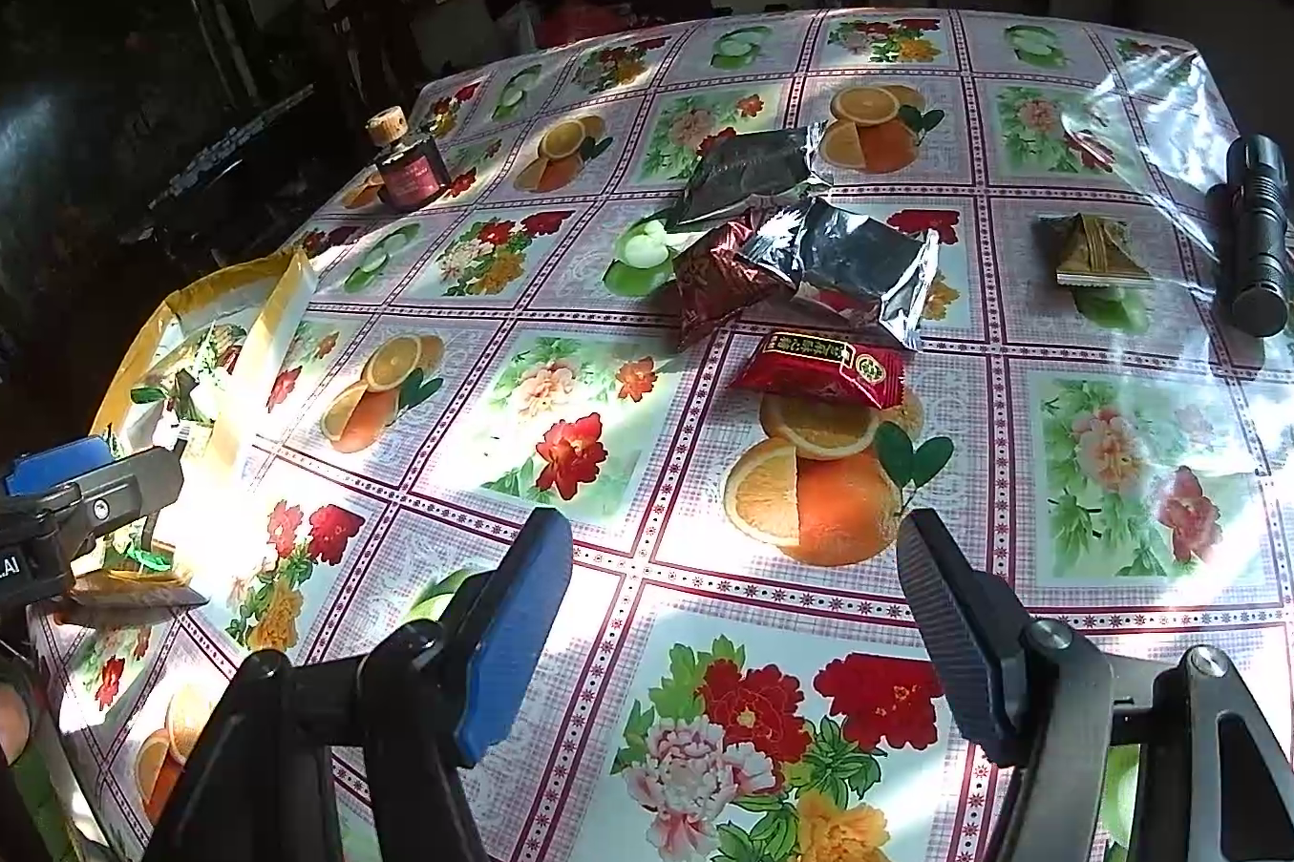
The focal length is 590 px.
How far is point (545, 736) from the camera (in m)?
0.154
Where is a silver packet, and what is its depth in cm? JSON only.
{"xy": [871, 274], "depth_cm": 25.2}
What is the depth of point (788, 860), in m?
0.120
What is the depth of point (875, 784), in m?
0.133
